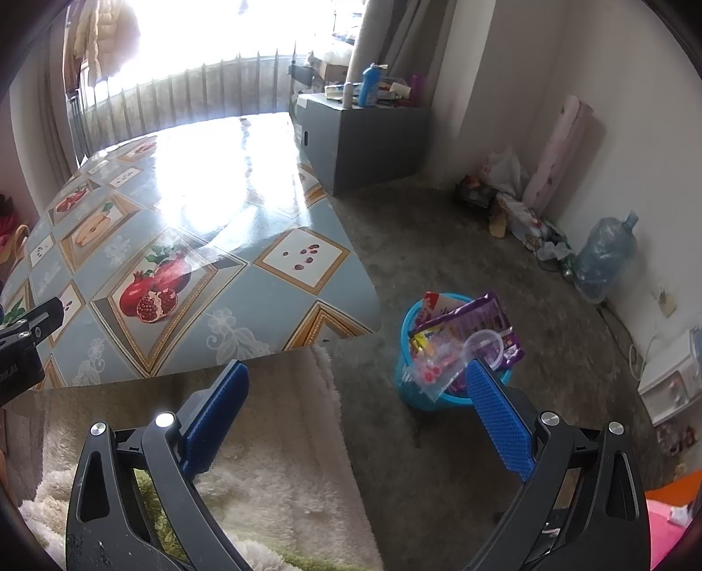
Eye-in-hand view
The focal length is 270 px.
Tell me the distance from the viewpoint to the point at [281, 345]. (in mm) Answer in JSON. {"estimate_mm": 177}
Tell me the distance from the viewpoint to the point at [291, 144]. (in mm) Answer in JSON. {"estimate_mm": 382}
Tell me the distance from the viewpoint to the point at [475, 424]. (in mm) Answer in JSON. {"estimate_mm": 608}
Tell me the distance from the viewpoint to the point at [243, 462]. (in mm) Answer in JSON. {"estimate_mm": 149}
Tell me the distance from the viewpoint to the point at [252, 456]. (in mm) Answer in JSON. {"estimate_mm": 154}
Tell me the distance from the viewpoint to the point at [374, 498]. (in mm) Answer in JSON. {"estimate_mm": 468}
